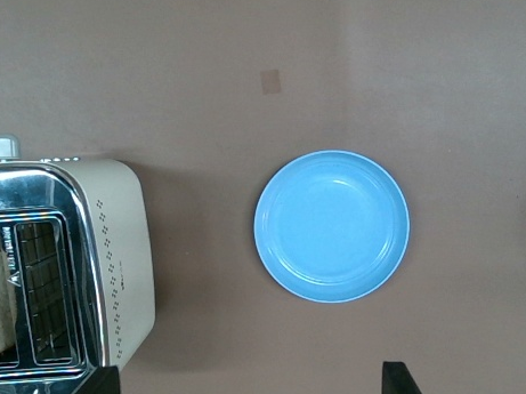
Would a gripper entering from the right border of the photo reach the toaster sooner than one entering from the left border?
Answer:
no
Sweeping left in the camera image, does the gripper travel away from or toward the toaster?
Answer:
toward
